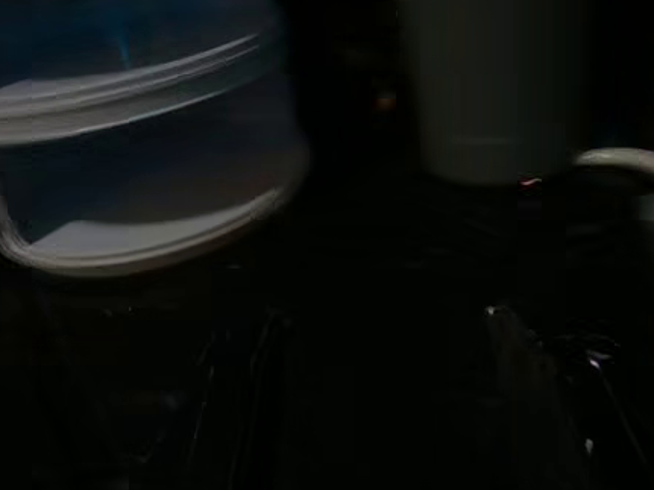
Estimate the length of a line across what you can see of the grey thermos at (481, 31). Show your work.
Actual span ≈ 10.9 cm
Endpoints: (401, 31), (589, 31)
Apparent span = 589 - 401 = 188 px
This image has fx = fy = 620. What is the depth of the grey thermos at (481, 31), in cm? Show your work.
Distance = focal length · actual span / apparent span = 620 · 10.9 / 188 = 35.9 cm
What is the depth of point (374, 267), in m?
0.34
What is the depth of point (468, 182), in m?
0.40
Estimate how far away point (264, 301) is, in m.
0.33
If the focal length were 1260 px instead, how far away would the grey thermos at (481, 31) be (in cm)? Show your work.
Distance = focal length · actual span / apparent span = 1260 · 10.9 / 188 = 73.1 cm
